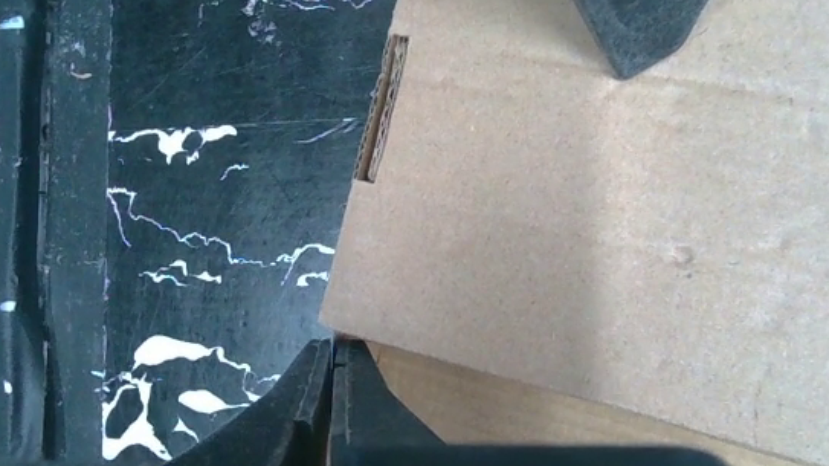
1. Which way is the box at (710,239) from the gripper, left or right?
right
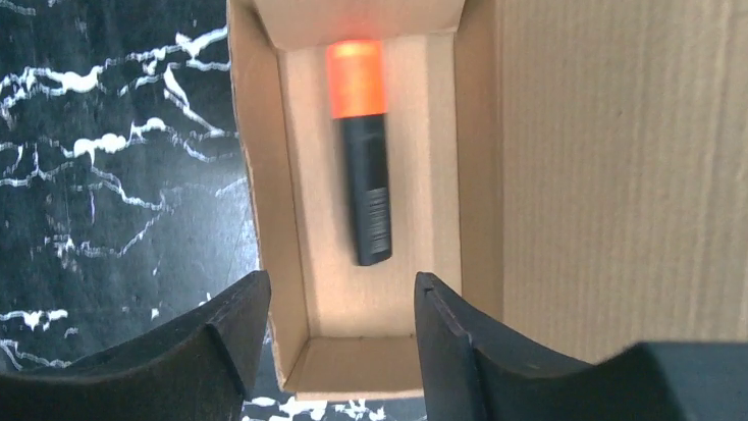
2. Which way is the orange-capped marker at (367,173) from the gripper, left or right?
right
